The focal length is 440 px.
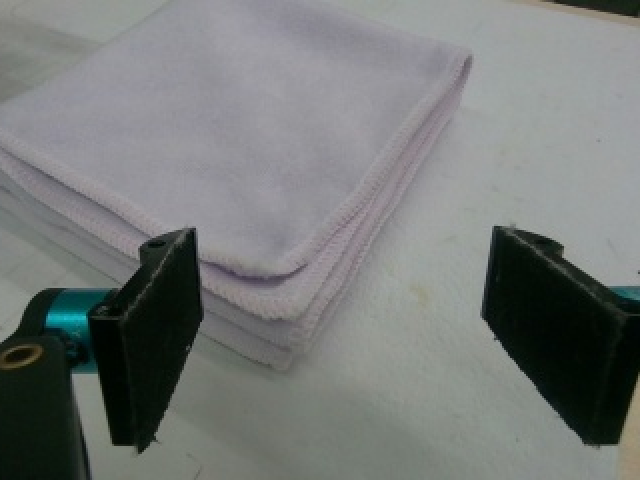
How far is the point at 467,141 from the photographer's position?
0.23 metres

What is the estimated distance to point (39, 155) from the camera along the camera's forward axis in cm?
15.7

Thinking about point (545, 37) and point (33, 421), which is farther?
point (545, 37)

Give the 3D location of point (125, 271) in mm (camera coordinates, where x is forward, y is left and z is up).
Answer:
(161, 75, -12)

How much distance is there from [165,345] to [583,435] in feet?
0.24

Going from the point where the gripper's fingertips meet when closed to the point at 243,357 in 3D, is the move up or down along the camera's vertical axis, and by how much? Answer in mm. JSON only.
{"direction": "down", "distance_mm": 32}

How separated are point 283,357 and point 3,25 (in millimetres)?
366

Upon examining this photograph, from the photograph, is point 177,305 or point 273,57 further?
point 273,57

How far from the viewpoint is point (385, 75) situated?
0.21 meters

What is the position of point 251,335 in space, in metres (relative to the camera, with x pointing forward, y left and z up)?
(0.145, 0.023, -0.032)

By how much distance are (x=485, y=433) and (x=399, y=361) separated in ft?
0.11

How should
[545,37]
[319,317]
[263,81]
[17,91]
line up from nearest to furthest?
[319,317] → [263,81] → [17,91] → [545,37]

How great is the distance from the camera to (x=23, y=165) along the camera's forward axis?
0.528 ft

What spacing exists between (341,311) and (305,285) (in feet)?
0.10

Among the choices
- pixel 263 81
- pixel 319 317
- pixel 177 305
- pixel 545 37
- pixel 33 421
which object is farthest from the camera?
pixel 545 37

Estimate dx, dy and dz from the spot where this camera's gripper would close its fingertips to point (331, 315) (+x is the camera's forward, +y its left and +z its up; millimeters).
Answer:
(45, -1, -19)

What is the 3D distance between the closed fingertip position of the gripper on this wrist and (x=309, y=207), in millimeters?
45

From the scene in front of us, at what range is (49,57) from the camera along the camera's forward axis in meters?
0.29

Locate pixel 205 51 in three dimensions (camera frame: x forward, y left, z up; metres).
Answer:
(0.208, 0.056, 0.092)

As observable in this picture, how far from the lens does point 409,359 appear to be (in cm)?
15.1

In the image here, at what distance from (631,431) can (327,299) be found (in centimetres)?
10.2

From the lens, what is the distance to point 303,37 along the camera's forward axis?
222 millimetres

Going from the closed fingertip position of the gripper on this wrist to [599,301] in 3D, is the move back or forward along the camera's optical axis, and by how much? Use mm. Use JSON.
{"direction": "back", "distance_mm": 42}

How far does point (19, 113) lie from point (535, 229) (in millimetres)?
223

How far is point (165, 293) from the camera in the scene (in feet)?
0.25

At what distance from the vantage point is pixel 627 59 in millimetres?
299

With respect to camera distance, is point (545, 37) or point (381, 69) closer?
point (381, 69)
